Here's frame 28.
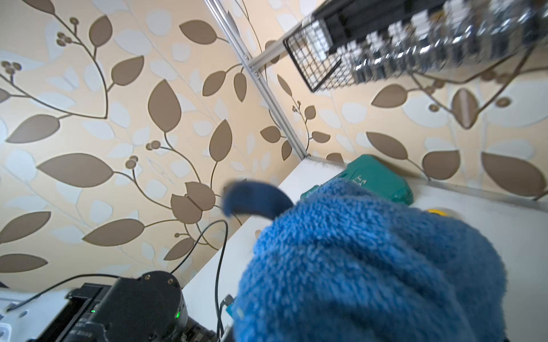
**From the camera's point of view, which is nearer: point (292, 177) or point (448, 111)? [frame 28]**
point (448, 111)

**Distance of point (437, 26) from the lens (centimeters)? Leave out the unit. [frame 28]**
15.8

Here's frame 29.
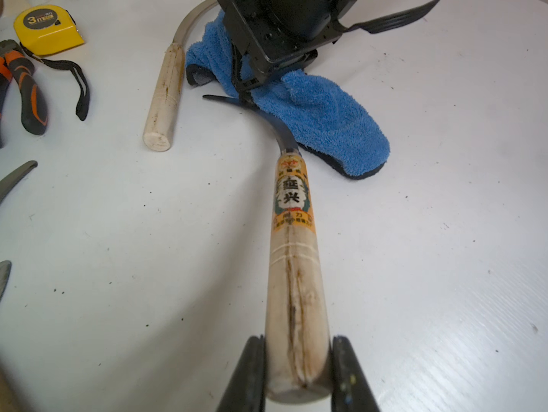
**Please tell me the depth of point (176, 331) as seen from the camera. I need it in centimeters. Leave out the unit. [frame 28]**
18.9

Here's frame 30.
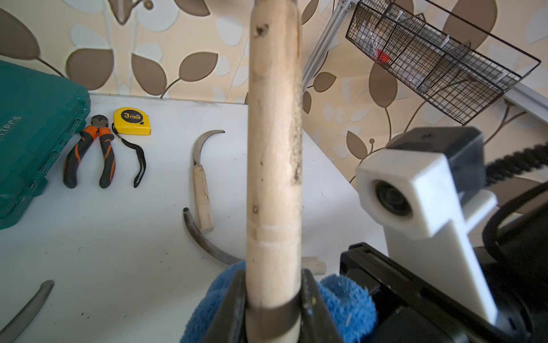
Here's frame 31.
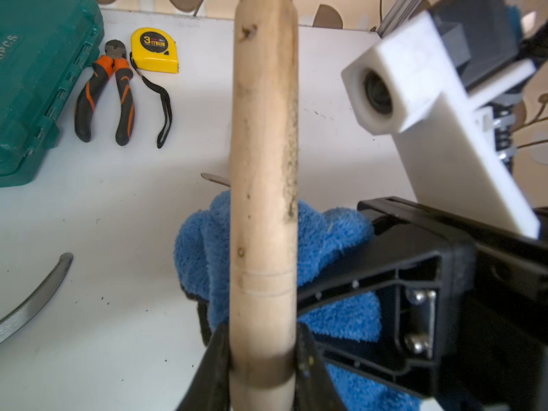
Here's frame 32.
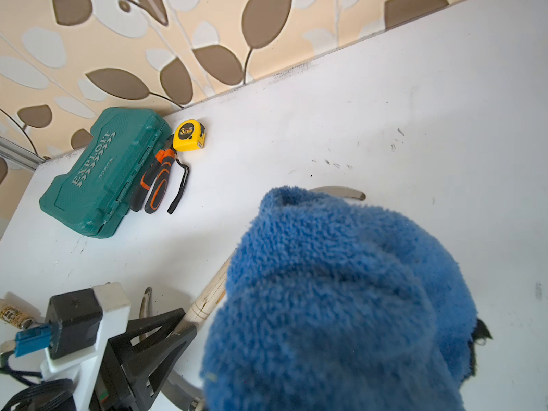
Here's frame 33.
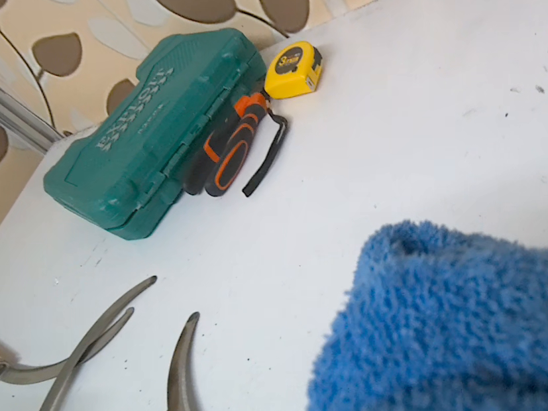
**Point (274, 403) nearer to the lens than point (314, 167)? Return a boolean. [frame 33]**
True

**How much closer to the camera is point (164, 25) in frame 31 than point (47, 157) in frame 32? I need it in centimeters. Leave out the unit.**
28.4

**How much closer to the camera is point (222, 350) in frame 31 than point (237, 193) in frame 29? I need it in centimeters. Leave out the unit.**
16.8

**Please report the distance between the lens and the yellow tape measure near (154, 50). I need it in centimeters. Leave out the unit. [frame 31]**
29.9

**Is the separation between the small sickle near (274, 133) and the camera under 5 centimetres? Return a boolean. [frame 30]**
False

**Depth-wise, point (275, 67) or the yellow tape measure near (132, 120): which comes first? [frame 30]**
point (275, 67)

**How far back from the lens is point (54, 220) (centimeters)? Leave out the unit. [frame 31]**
21.1

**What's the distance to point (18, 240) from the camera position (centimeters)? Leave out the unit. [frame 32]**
50.1

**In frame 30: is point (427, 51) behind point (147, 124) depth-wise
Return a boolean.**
True

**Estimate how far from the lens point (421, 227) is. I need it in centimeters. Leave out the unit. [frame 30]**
8.1

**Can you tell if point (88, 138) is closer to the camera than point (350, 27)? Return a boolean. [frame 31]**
True

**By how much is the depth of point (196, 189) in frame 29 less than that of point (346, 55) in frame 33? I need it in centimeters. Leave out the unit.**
24.4

